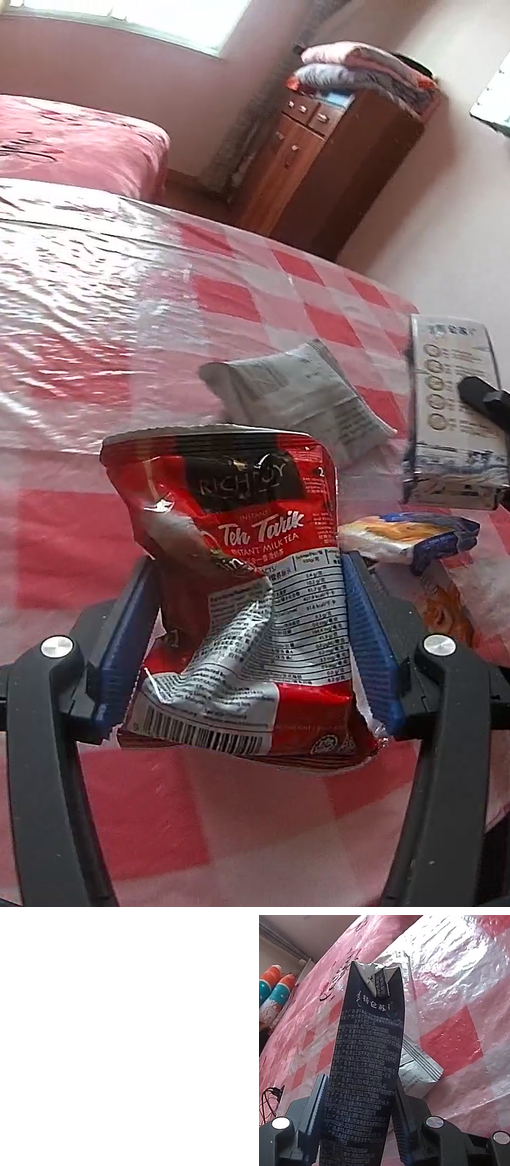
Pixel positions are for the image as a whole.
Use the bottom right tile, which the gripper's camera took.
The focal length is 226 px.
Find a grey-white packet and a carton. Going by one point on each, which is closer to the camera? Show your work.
Grey-white packet: pixel (418, 1071), depth ≈ 17.8 cm
Carton: pixel (367, 1056), depth ≈ 10.4 cm
Depths: 10.4 < 17.8
Closer: carton
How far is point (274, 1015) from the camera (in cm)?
206.7
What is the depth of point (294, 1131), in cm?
7.8
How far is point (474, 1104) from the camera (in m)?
0.130
